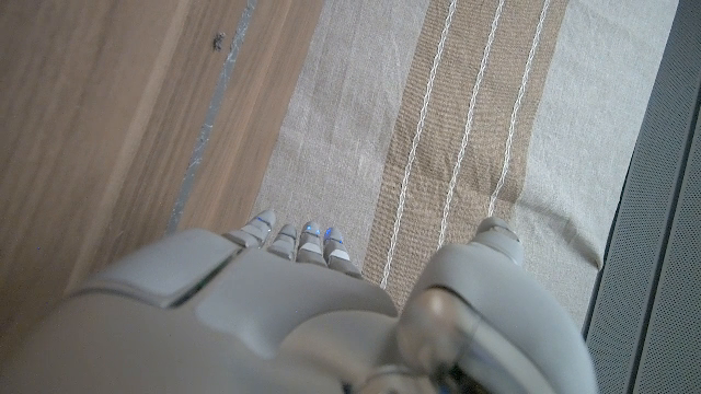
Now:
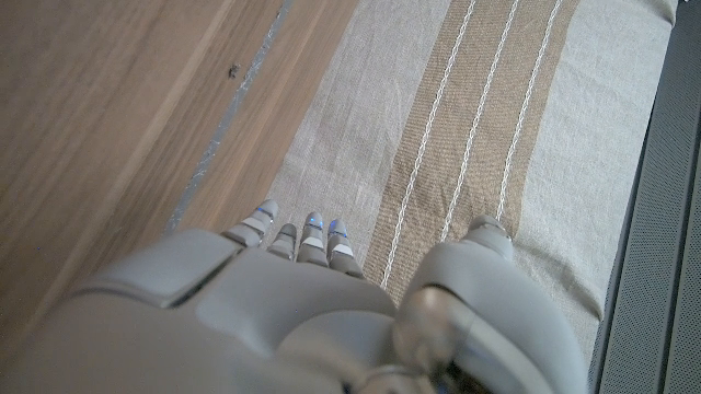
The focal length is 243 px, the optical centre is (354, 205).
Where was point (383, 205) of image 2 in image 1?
[386, 173]
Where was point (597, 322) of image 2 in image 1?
[596, 271]
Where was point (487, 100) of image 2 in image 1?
[492, 50]
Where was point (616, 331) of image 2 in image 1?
[608, 274]
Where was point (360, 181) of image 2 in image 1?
[361, 150]
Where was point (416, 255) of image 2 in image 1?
[422, 222]
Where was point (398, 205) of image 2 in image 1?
[401, 172]
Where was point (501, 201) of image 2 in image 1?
[505, 161]
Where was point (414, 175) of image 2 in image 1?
[417, 140]
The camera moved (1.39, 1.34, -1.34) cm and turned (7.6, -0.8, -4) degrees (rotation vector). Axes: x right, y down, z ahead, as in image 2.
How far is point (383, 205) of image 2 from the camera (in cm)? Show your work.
Match in image 1: (386, 173)
Lens distortion: small
With the camera's turn undone = (386, 173) rotated by (-7.6, 0.8, 4) degrees = (390, 208)
Parallax in x = 390 − 383 = 7 px, too small to triangulate
Estimated depth ≈ 55.5 cm
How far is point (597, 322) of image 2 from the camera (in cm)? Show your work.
Match in image 1: (596, 271)
Lens distortion: small, but non-square pixels can throw off triangulation
Estimated depth ≈ 58.1 cm
